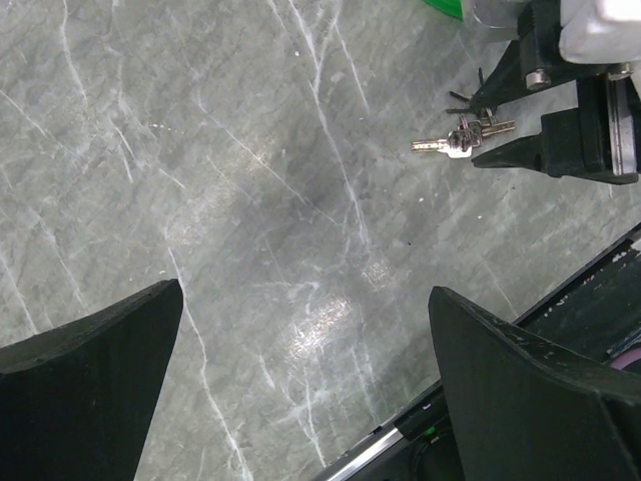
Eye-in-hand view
point (12, 107) camera range (metres) ... 0.270
point (132, 259) distance to camera (metres) ... 0.292
estimated depth of point (104, 212) (metres) ... 0.286
lens-to-point (194, 372) distance (metres) ... 0.310
